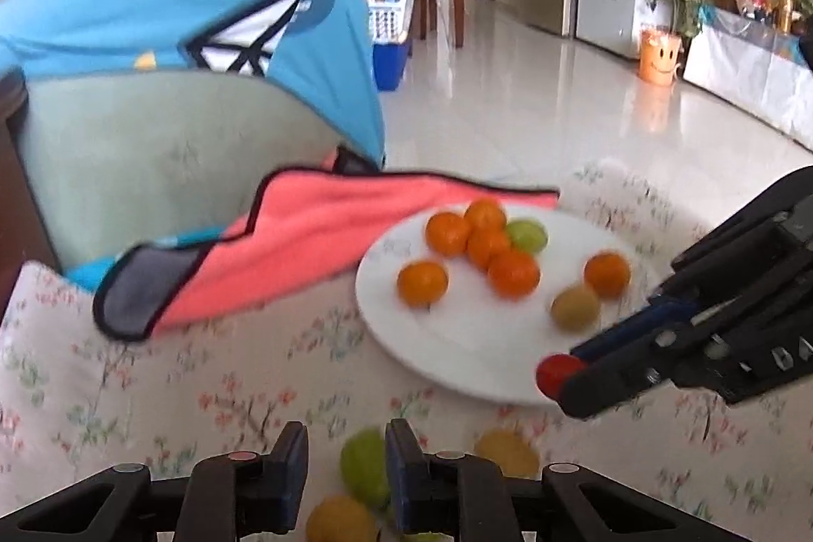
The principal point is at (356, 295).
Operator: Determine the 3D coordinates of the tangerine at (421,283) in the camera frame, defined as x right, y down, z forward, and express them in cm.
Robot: (4.2, -1.5, 31.1)
